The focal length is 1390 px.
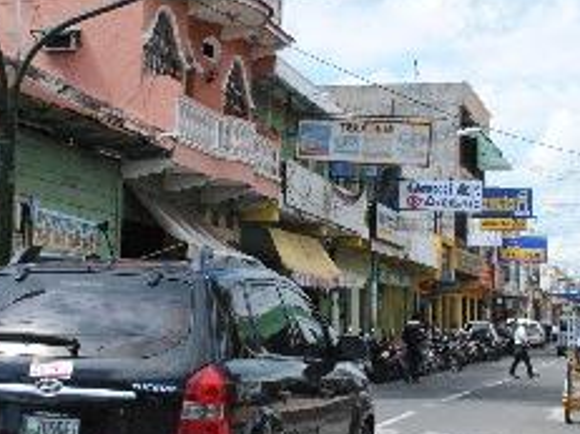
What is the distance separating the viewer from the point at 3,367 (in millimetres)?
7251

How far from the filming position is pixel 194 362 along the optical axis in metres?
7.11

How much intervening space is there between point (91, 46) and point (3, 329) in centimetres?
1920

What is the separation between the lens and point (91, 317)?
24.3 feet

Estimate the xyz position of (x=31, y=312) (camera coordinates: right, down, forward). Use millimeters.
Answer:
(-1406, 519, 7524)

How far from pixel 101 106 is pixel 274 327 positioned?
15877mm

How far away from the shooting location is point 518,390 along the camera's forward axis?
1269 inches

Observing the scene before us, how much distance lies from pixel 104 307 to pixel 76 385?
54 centimetres

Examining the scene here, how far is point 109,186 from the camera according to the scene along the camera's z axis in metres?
25.1

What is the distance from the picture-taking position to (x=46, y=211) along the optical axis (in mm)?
22370

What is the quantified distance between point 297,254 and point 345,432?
25.6 metres

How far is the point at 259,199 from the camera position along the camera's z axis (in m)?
31.5

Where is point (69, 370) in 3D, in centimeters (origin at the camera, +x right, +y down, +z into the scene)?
(-114, 79, 713)

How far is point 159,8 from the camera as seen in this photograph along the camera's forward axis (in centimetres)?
2677

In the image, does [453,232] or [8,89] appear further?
[453,232]

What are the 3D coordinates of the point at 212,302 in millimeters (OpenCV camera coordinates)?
(-420, 460, 7475)

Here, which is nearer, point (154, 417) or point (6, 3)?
point (154, 417)

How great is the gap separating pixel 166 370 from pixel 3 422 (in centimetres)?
92

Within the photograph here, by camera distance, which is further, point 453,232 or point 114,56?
point 453,232

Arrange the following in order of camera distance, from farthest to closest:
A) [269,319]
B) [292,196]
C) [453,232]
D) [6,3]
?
[453,232]
[292,196]
[6,3]
[269,319]

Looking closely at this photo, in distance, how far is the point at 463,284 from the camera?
246ft

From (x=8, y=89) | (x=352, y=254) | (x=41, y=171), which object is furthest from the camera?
(x=352, y=254)

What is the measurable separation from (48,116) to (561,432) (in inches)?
345
